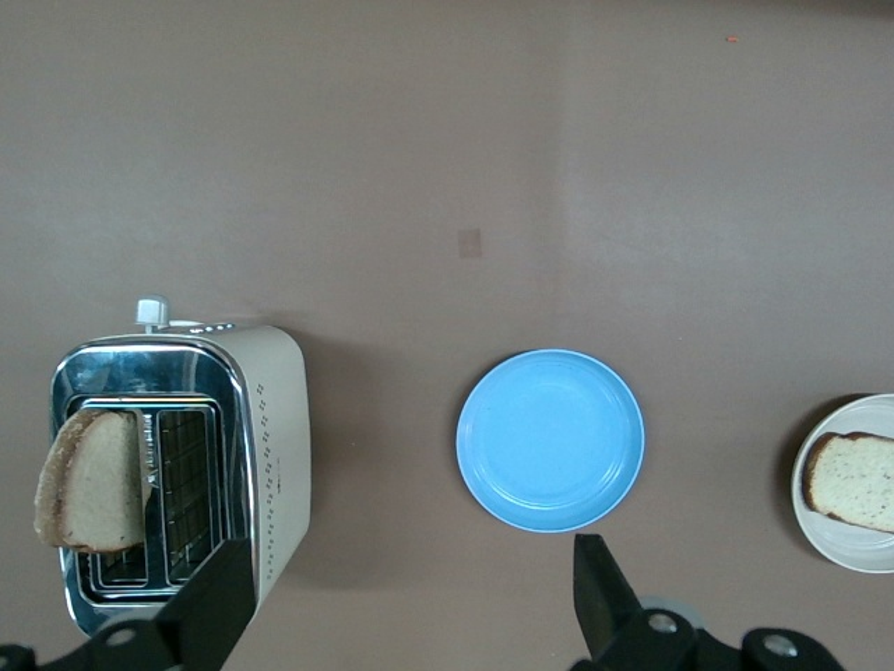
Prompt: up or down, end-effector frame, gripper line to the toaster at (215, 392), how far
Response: It's 0.3 centimeters up.

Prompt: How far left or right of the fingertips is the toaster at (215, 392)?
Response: 16.7 centimeters to the left, more or less.

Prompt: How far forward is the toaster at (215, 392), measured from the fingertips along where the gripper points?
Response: Looks like 24.0 centimeters.

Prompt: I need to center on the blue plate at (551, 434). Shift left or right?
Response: Easy: right.

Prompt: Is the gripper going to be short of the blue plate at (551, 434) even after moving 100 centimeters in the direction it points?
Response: No

